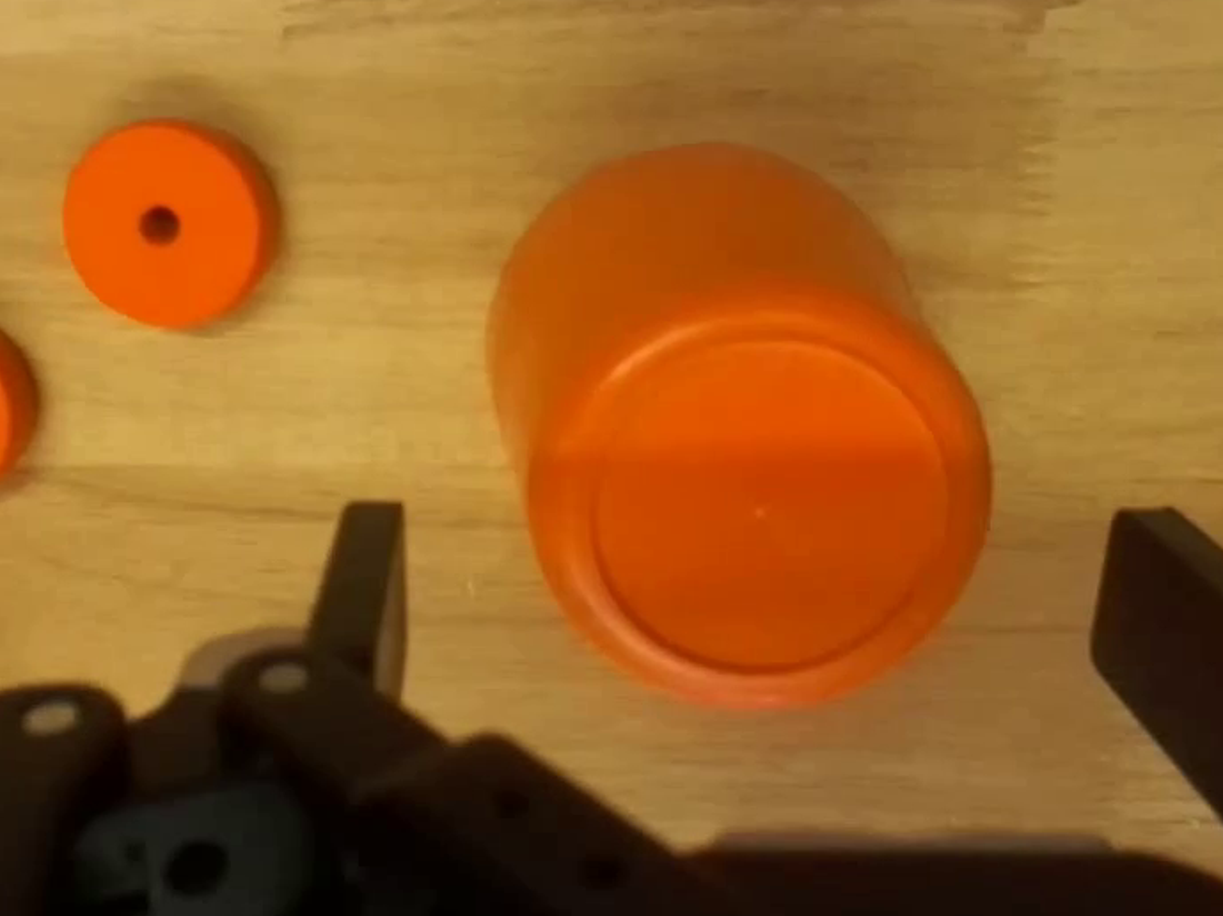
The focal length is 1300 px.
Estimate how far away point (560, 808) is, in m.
0.09
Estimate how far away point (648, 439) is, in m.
0.16
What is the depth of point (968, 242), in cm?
23.2
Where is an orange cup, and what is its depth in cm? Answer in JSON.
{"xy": [741, 421], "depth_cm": 15.5}
